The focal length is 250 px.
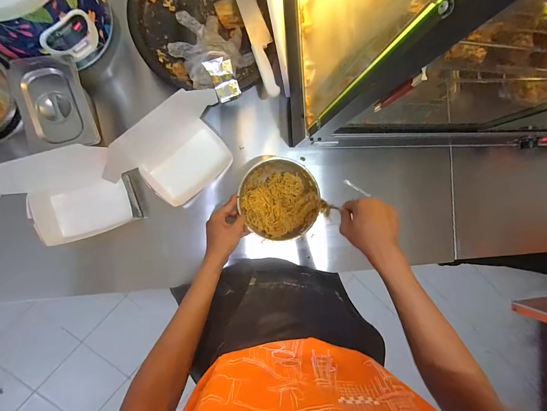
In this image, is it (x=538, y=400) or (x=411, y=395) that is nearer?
(x=411, y=395)

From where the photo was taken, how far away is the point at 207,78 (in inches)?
22.47

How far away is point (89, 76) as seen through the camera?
1.979ft

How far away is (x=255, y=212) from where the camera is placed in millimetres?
606

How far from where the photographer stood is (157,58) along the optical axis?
1.897 feet

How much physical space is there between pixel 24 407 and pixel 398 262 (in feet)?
6.614

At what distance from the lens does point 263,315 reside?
1.332 ft

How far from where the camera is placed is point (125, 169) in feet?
1.732

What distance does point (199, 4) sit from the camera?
613mm

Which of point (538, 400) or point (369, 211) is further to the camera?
point (538, 400)

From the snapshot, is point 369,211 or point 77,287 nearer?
point 369,211

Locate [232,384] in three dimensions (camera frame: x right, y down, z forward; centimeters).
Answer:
(-4.5, 19.6, 27.8)

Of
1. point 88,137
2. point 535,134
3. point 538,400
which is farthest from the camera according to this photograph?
point 538,400

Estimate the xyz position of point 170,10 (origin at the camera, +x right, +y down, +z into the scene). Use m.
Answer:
(-0.242, -0.458, 0.598)

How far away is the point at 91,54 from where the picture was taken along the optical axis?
0.555m

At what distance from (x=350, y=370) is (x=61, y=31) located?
74.5cm

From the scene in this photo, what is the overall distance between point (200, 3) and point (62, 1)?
0.955ft

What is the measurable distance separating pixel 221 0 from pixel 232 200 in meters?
0.491

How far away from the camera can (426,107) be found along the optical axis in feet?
1.964

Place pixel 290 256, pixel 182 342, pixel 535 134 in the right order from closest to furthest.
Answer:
pixel 182 342 < pixel 535 134 < pixel 290 256

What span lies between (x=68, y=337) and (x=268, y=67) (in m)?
1.925

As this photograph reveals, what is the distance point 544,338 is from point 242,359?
2.408 metres

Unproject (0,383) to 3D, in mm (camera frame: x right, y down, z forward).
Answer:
(-1402, 913, 1302)
